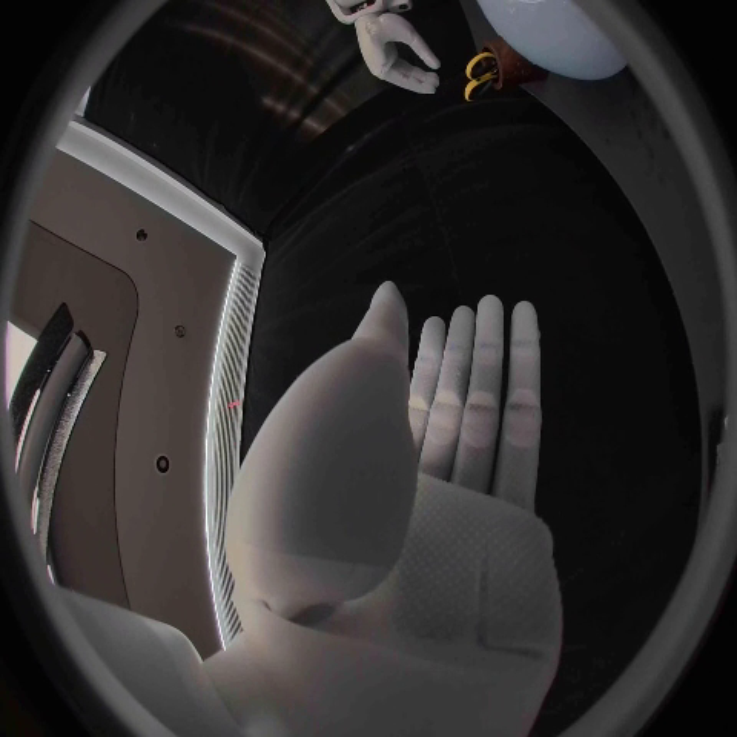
Prompt: The surface at (x=290, y=228) from the surface at (x=366, y=237), distance? Say it as you would aloud.
Response: eighty-three centimetres

Prompt: the surface at (x=290, y=228) vs the surface at (x=366, y=237), which is further away
Response: the surface at (x=290, y=228)

Prompt: I want the one farther from the camera, the surface at (x=453, y=269) or the surface at (x=228, y=479).
Response: the surface at (x=228, y=479)

Prompt: The surface at (x=263, y=234) vs the surface at (x=208, y=307): how much deeper into the scene is the first? Say it as you would aloud.
Response: thirty-seven centimetres

Prompt: Depth of the surface at (x=327, y=161) from the viewer? Say it as you would aloud.
Response: one hundred four centimetres

